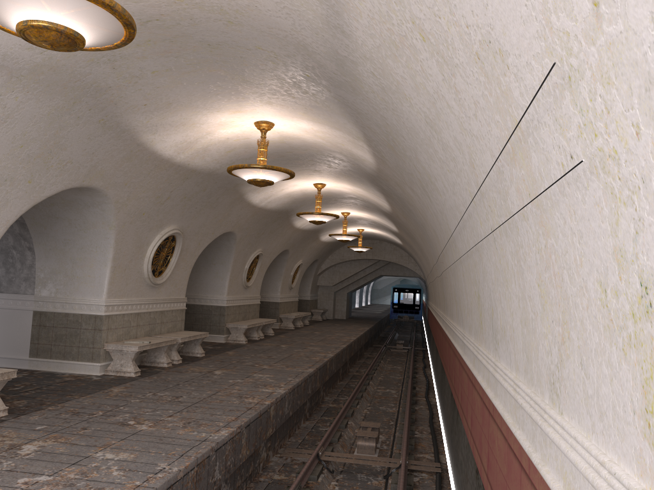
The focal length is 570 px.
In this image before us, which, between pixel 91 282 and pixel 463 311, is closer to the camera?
pixel 463 311

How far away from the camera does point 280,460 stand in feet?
28.0

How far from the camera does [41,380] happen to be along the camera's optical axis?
852cm

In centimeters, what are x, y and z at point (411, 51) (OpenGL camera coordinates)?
(46, 105, -308)

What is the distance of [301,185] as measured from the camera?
43.4 feet

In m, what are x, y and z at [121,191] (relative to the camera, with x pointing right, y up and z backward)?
(-3.12, 0.82, -8.59)

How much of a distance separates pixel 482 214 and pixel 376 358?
17807 millimetres

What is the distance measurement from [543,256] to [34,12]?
317 cm

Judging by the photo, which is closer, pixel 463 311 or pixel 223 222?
pixel 463 311

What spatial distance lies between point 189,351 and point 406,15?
10.6 meters

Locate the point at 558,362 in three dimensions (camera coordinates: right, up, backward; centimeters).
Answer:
(79, -40, -194)

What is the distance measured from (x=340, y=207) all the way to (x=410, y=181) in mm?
9839

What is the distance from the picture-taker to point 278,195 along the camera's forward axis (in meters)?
13.7

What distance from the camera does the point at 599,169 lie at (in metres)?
1.30

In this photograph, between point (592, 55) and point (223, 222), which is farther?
point (223, 222)

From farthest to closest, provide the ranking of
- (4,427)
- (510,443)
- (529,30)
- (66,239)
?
(66,239)
(4,427)
(510,443)
(529,30)

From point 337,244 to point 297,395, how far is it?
1676 cm

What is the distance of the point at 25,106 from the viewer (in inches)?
232

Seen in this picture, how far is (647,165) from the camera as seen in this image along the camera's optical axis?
3.47 ft

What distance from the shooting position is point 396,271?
29.5 metres

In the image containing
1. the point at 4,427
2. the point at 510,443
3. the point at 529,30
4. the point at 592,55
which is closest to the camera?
the point at 592,55

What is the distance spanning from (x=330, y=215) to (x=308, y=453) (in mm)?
5499

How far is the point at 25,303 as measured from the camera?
9542 millimetres
